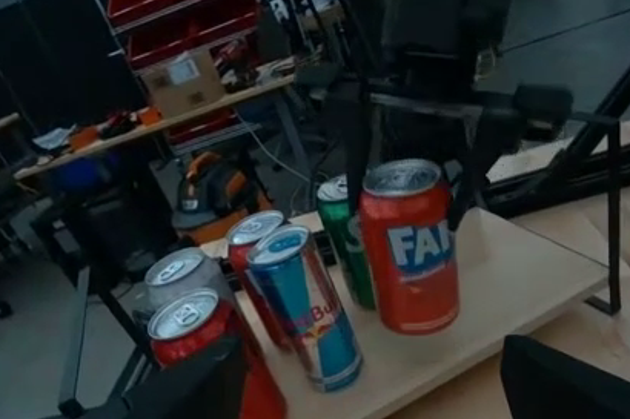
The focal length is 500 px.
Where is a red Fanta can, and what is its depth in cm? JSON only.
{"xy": [411, 255], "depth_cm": 33.7}
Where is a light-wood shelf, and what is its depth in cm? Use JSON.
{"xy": [524, 284], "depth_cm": 45.1}
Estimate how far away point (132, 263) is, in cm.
294.1
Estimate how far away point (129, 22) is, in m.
3.393
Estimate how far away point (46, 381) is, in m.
2.395
